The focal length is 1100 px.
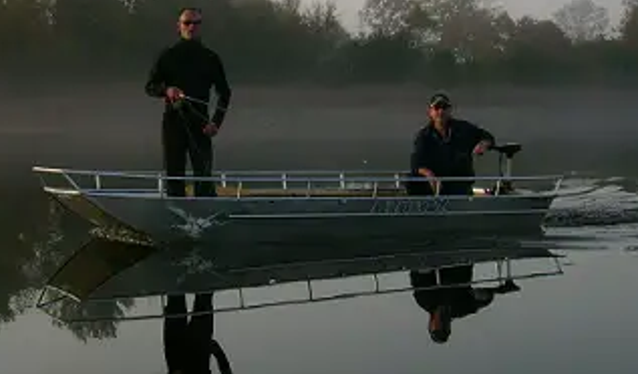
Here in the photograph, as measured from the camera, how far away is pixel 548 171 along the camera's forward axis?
29.8 m

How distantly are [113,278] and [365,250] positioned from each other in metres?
3.78

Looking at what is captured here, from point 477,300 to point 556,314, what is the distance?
3.25 ft

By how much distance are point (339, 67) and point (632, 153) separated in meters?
39.0

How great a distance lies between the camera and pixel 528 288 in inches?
470

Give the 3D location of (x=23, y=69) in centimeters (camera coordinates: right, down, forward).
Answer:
(-1822, -724, 6678)

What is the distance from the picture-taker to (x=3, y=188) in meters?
24.7

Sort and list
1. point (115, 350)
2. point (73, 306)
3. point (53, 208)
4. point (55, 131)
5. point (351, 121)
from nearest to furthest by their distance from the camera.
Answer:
point (115, 350) < point (73, 306) < point (53, 208) < point (55, 131) < point (351, 121)

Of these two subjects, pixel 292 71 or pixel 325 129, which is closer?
pixel 325 129

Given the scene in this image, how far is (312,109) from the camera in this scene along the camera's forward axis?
6983 centimetres

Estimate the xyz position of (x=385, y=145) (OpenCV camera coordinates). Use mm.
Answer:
(2657, -1667, 44355)

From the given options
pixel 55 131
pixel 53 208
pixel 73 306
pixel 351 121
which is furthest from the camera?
pixel 351 121

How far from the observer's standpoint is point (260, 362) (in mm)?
8605

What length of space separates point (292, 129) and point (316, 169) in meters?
34.4

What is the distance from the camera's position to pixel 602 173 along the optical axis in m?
28.5

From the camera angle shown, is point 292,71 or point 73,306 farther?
point 292,71

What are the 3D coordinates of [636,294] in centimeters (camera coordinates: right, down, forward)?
(324, 109, 1147)

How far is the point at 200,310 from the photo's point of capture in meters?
10.7

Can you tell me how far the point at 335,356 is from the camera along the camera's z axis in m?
8.89

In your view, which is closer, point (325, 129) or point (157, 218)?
point (157, 218)

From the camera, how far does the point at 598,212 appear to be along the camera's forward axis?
18.9 meters

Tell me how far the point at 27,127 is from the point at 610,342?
177ft

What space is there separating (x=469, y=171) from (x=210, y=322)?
7.54 m
